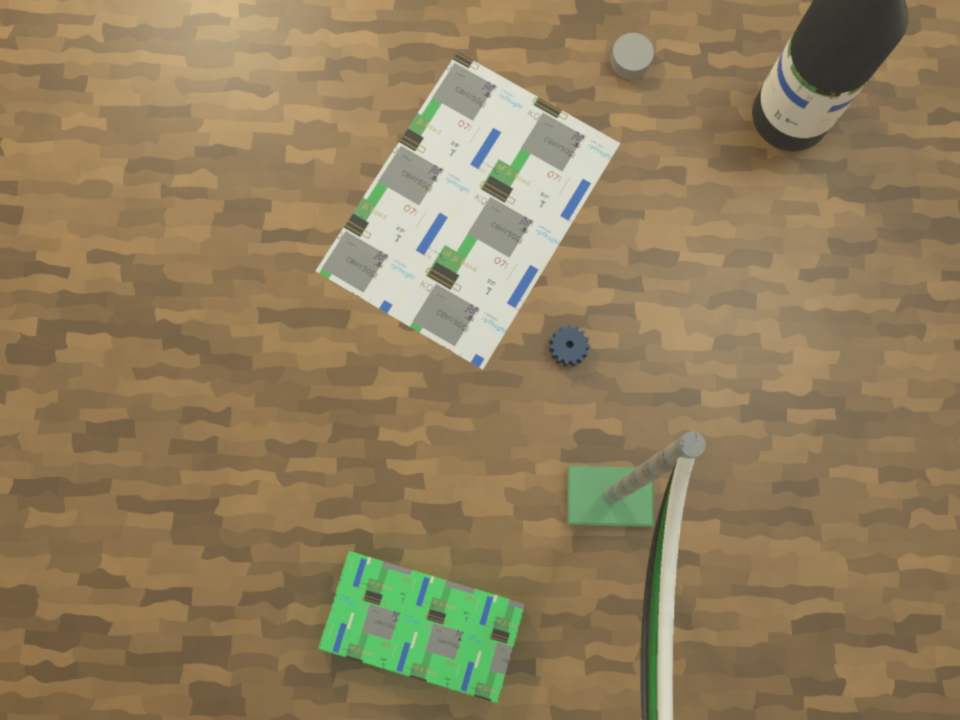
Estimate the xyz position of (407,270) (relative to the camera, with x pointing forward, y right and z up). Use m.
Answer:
(1.262, -0.078, 0.097)

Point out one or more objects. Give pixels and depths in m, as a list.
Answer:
- cylinder (632, 56): 1.290 m
- gear (570, 339): 1.232 m

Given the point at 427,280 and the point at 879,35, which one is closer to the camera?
the point at 879,35

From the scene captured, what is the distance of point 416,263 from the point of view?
1.264 m

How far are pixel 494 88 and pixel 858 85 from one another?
39.2 cm

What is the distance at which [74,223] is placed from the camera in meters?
1.267

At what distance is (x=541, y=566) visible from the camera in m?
1.204

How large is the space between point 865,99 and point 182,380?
81.2cm

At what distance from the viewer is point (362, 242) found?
4.158ft

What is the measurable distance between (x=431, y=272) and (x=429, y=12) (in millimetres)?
304

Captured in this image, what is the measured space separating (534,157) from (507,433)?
30.8cm

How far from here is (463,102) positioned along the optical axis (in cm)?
130.0

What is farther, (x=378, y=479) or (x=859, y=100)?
(x=859, y=100)

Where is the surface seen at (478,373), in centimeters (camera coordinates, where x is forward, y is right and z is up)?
(124.2, -0.2, -1.4)

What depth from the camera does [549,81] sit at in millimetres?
1307

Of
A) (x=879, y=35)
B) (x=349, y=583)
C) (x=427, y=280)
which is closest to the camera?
(x=879, y=35)

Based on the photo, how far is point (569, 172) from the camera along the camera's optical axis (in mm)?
1286

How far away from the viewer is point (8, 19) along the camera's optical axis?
4.304 feet
